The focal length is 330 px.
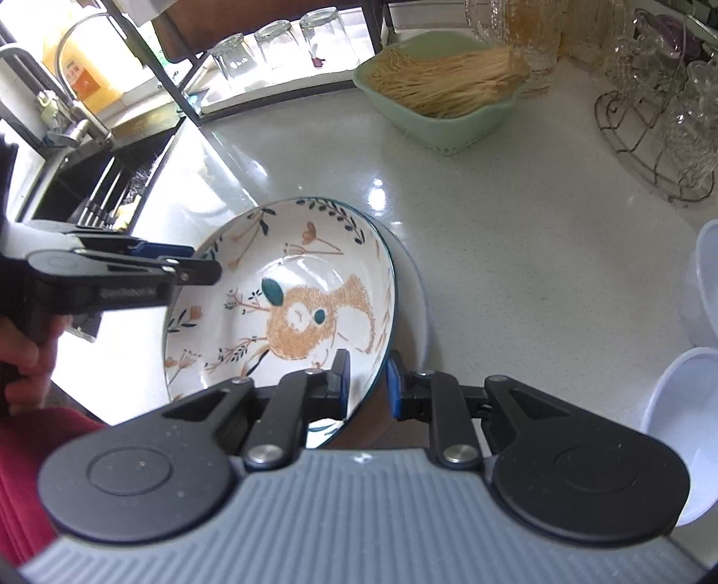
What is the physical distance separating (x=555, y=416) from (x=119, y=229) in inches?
20.29

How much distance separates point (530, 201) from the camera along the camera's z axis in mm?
248

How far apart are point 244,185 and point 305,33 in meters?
0.21

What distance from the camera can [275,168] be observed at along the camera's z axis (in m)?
0.33

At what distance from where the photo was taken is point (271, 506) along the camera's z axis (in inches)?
1.64

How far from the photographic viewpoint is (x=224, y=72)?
15.29 inches

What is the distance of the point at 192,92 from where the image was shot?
1.561ft

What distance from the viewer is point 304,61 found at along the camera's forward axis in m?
0.38

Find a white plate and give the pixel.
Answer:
[415,288]

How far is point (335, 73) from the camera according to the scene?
345 millimetres

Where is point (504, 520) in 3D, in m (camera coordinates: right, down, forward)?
(0.022, 0.038, 0.038)

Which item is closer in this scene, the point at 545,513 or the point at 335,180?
the point at 545,513

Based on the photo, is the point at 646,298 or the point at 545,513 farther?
the point at 646,298

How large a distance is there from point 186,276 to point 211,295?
0.076 feet

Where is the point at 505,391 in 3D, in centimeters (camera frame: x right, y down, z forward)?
(3.7, 3.0, 7.8)

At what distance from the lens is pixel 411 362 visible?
6.42 inches

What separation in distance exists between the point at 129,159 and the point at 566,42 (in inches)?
30.70
